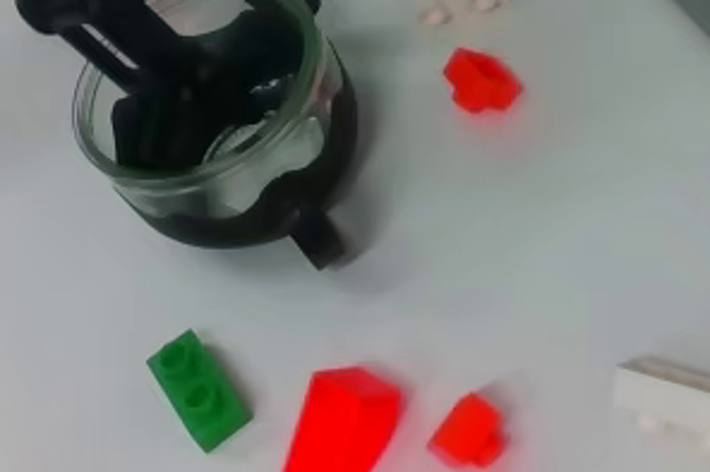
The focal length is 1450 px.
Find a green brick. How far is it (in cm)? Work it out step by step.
Pixel: (183, 365)
Opposite edges: (175, 407), (225, 374)
Size in the image = √((225 - 175)² + (407 - 374)²) = 60 px
Physical size ≈ 1.6 cm
Distance = focal length · physical size / size in the image = 1450 · 1.6 / 60 = 38.7 cm
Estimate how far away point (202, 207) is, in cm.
40.2
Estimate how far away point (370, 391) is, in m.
0.368
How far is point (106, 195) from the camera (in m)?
0.462
